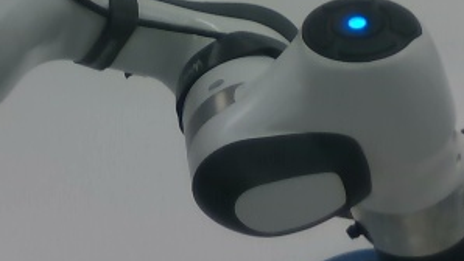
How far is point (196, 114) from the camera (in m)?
0.624
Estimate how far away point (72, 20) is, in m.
0.633
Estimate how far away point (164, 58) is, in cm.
67.9
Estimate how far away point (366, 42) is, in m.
0.559
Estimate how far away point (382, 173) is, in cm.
59.5
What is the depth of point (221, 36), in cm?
66.3
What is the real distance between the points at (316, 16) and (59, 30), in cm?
16.9
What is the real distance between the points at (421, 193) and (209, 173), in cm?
13.8
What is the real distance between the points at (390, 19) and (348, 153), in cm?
8.5
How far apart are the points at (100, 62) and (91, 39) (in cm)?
2.5
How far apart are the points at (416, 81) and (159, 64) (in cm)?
19.3
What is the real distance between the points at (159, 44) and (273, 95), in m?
0.115
